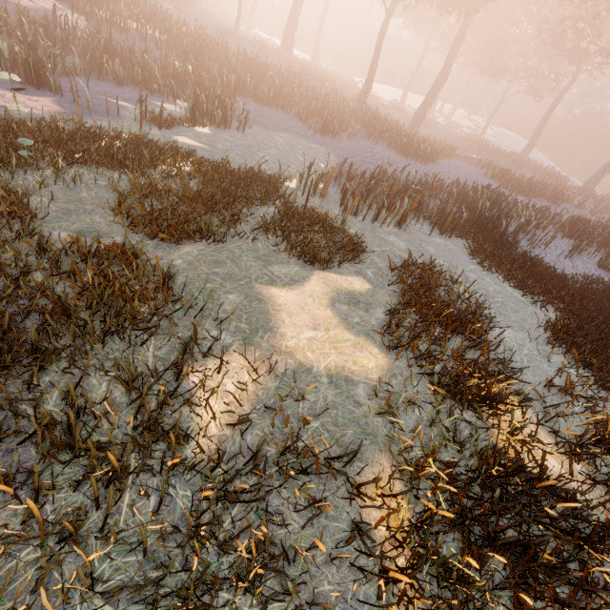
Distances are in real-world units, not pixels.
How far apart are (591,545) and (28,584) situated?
5.05 m

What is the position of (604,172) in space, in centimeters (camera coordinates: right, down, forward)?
(3787, -1680, 3853)

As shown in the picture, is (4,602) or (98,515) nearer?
(4,602)

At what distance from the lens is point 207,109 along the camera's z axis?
585 inches

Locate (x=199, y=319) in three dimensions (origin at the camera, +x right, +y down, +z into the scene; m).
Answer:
(-1.54, 0.22, 4.46)

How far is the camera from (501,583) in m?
2.93

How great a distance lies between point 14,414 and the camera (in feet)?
9.04

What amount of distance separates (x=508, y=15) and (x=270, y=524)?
64.1m

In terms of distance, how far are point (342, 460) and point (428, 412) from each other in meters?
1.61

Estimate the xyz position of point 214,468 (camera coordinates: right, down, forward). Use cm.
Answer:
(-85, 153, 286)

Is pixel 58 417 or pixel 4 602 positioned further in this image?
pixel 58 417

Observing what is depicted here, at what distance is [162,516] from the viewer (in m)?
2.62

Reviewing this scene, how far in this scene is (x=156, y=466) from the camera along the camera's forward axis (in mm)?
2893

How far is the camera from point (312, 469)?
3164 millimetres

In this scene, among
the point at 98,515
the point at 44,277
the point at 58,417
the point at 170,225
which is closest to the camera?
the point at 98,515

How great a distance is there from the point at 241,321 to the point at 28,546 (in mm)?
3048

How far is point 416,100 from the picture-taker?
70.6m

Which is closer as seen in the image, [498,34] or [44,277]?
[44,277]

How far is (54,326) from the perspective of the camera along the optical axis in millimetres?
3445

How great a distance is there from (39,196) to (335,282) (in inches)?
235

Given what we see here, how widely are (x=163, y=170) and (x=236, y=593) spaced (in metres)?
8.59

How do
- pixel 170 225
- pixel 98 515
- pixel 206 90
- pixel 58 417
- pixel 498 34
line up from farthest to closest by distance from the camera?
pixel 498 34, pixel 206 90, pixel 170 225, pixel 58 417, pixel 98 515

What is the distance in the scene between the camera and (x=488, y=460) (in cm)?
361
